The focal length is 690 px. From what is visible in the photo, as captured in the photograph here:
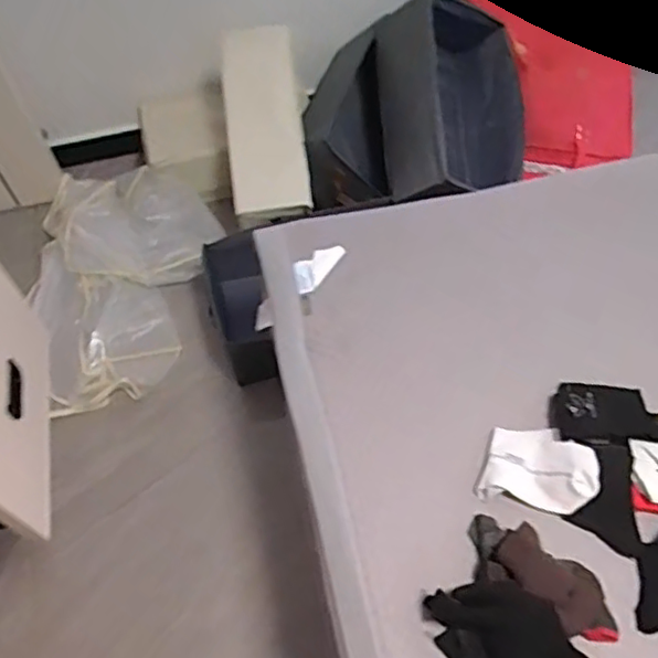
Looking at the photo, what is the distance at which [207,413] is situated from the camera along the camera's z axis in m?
1.539

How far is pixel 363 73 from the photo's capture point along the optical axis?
1681 millimetres

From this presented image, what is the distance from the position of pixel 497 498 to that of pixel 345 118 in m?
1.140

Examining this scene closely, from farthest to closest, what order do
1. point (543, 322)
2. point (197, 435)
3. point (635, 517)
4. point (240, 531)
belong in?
point (197, 435) → point (240, 531) → point (543, 322) → point (635, 517)

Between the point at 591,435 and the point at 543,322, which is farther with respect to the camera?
the point at 543,322

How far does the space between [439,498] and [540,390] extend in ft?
0.733

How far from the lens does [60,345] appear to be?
1.525 m

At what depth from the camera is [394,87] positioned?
1522 millimetres

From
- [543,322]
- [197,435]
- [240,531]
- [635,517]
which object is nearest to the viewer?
[635,517]

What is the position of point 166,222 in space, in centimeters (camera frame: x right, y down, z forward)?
(-40.8, -26.7, 172.0)

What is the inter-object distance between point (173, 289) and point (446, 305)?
80.3 centimetres

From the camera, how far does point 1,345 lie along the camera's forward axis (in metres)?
0.792

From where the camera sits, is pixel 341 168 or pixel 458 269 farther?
pixel 341 168

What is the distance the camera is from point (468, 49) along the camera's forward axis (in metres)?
1.765

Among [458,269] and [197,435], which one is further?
[197,435]

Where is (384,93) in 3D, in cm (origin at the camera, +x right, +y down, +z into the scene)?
(12.7, -53.8, 156.5)

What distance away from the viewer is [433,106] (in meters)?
1.456

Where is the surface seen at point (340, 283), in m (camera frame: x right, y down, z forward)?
(0.018, -0.070, 1.054)

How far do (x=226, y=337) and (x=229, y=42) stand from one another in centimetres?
64.3

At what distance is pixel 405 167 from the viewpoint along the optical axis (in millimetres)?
1486

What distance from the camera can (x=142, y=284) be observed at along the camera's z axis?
1625 mm

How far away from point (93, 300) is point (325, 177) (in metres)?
0.603

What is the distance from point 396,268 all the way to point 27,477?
59.3 centimetres
